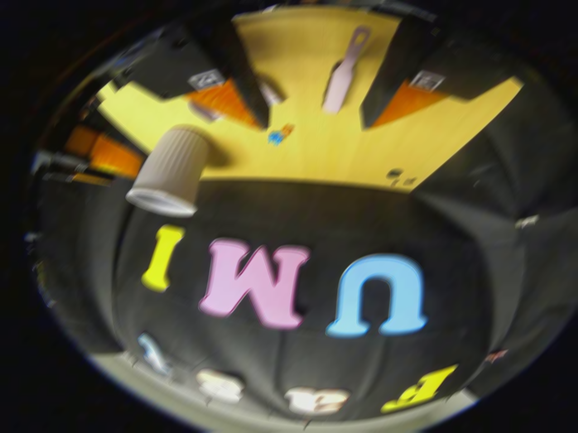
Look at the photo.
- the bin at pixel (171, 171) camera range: 0.427 meters
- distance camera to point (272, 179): 0.777 meters
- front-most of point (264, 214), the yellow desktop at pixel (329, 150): the yellow desktop at pixel (329, 150)
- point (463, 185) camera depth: 0.573 meters
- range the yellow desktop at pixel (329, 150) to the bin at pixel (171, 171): 0.459 meters
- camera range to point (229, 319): 0.528 meters
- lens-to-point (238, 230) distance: 0.667 meters
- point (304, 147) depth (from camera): 0.547 meters
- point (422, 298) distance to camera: 0.465 meters
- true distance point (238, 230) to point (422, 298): 0.688 meters
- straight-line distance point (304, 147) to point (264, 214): 0.303 meters
